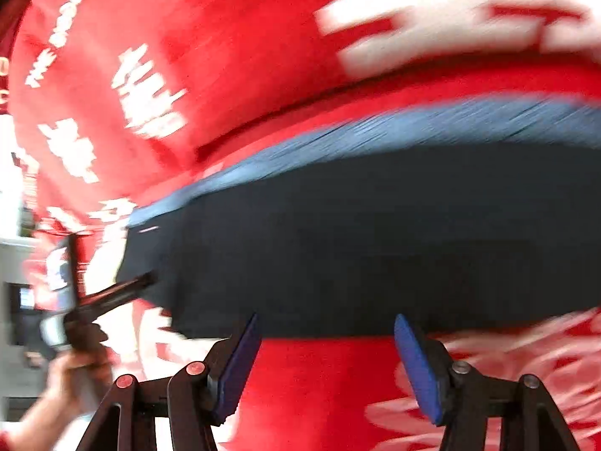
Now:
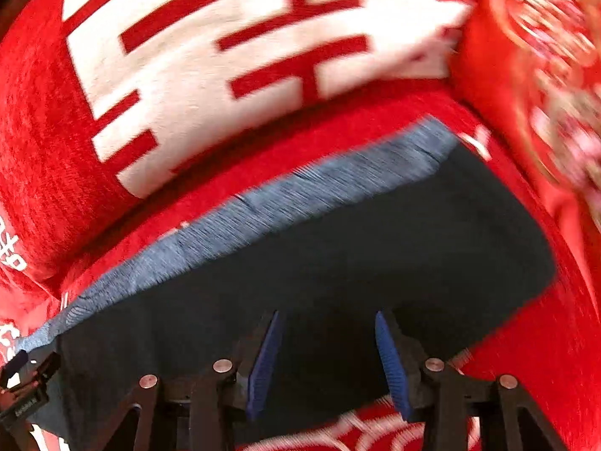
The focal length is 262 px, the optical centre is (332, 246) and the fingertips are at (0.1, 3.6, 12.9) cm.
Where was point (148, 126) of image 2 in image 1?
[391, 14]
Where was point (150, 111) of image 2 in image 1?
[398, 0]
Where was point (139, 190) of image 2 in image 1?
[356, 71]
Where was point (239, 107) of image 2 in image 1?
[482, 29]
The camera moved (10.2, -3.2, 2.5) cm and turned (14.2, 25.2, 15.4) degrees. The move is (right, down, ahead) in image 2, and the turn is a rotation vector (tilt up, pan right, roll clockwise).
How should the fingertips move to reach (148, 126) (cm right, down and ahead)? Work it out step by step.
Same point in image 1: (391, 14)
Lens distortion: too large to triangulate
Depth by eye ≈ 16.4 cm
Right of the camera ≈ -15.7 cm
Down from the camera ≈ -10.2 cm
From the fingertips = (right, down, depth) − fingertips = (-15.7, -10.2, 16.4) − (0.1, 3.6, 12.9) = (-15.8, -13.8, 3.5) cm
Between the fingers? no
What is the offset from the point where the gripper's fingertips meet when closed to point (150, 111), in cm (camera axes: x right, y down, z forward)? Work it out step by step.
Same point in image 1: (398, 0)
Lens distortion: too large to triangulate
Depth by eye ≈ 15.6 cm
Right of the camera ≈ -15.2 cm
Down from the camera ≈ -11.2 cm
From the fingertips = (right, down, depth) − fingertips = (-15.2, -11.2, 15.6) − (0.1, 3.6, 12.9) = (-15.3, -14.8, 2.7) cm
Between the fingers? no
